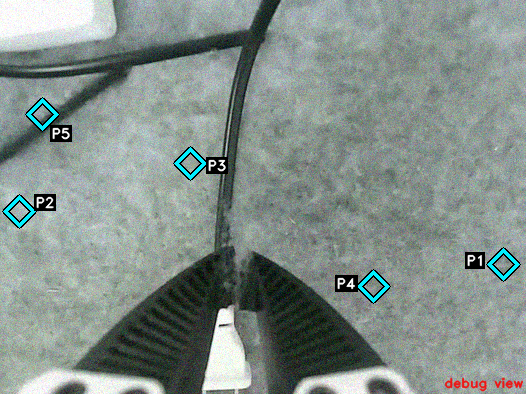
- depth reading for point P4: 15 cm.
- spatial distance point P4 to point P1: 5 cm.
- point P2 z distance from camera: 15 cm.
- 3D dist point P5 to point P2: 4 cm.
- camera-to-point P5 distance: 14 cm.
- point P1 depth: 15 cm.
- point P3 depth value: 14 cm.
